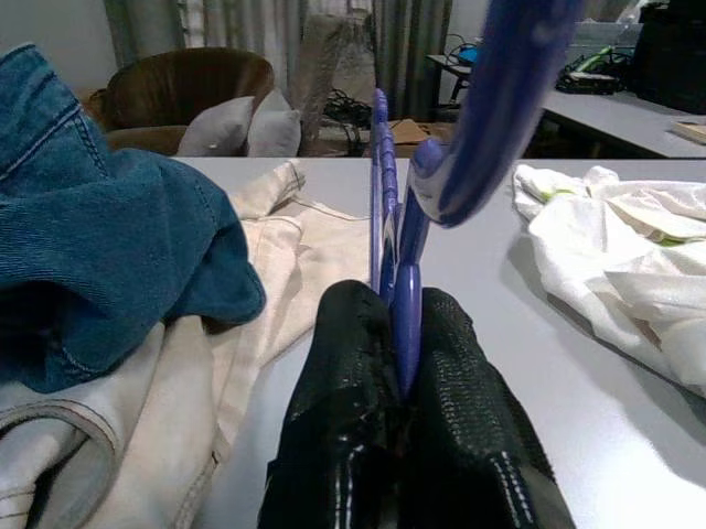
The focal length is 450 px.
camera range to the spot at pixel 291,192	48.1cm
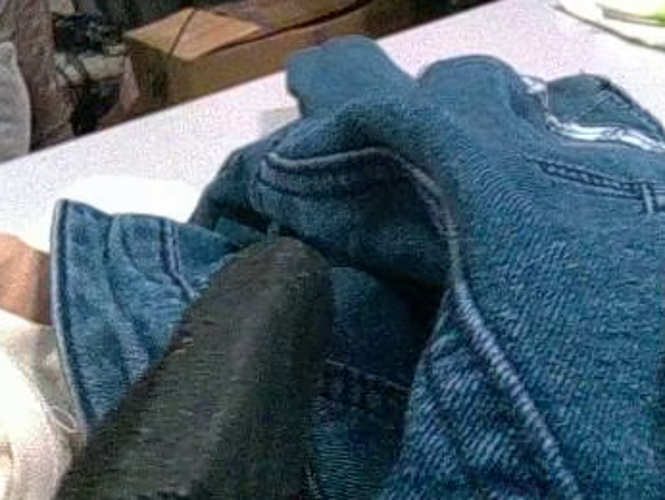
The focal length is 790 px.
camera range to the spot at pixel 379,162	14.4cm
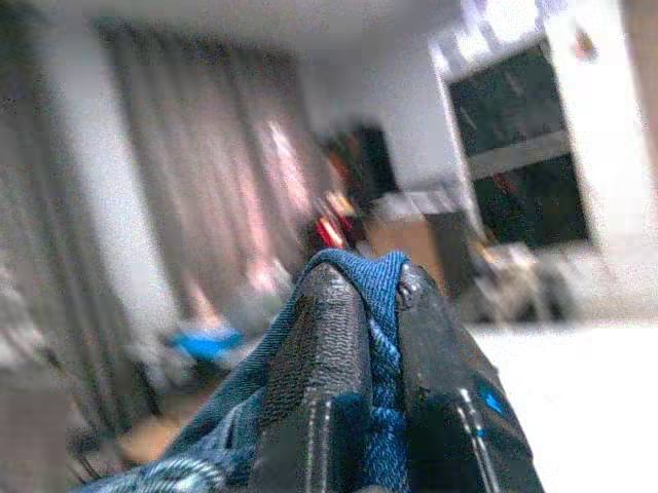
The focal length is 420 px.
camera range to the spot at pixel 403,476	6.1cm
